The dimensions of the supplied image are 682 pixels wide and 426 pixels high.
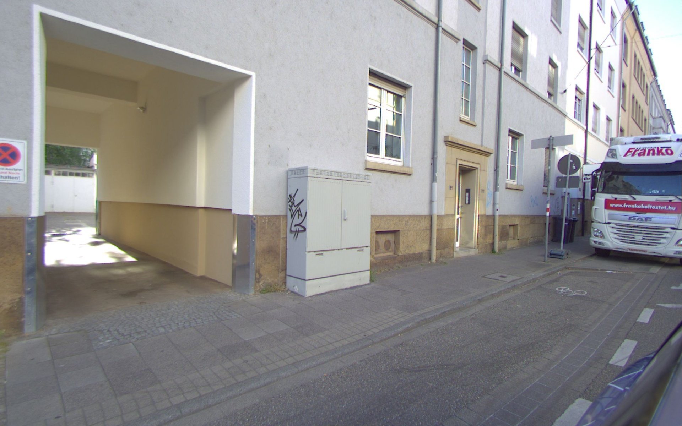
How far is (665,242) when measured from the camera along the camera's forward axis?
382 inches

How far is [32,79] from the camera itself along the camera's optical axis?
11.3ft

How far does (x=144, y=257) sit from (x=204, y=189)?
2855 millimetres

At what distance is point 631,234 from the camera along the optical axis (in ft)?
33.9

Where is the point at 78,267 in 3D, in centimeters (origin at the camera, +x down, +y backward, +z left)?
(104, -652, 478)

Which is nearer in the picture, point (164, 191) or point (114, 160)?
point (164, 191)

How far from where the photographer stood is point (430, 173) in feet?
27.1

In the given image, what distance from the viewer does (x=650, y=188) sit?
9948 millimetres

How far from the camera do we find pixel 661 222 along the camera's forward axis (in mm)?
9737

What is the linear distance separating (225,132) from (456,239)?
727 cm

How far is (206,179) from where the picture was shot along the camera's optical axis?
622 cm

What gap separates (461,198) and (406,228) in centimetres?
343

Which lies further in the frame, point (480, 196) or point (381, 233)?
point (480, 196)

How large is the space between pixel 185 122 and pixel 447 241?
6.45m

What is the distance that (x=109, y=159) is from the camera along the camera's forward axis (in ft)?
37.2

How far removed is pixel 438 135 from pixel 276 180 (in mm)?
4580

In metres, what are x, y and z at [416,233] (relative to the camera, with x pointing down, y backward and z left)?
(0.53, -7.89, -1.78)

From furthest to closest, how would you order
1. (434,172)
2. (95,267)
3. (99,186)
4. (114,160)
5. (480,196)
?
(99,186)
(114,160)
(480,196)
(434,172)
(95,267)

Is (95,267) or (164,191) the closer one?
(95,267)

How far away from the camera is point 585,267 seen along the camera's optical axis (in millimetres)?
8840

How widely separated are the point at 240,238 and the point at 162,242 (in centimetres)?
364

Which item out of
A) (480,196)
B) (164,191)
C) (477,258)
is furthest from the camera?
(480,196)

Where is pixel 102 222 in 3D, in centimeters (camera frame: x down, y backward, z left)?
(44, -1255, 834)
